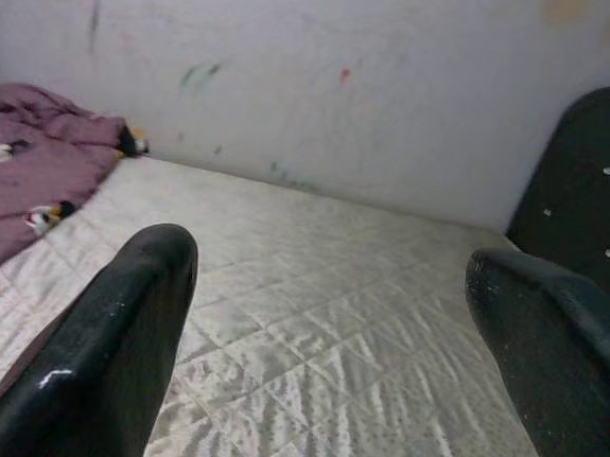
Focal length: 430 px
| viewer distance to pixel x=69, y=141 | 1.12 meters |
| viewer distance to pixel x=16, y=93 | 1.21 meters |
| viewer distance to pixel x=105, y=37 | 1.21 meters |
| viewer distance to pixel x=335, y=214 | 1.29 meters |
| viewer distance to pixel x=55, y=228 | 0.86 meters |
| viewer distance to pixel x=307, y=10 | 1.20 meters |
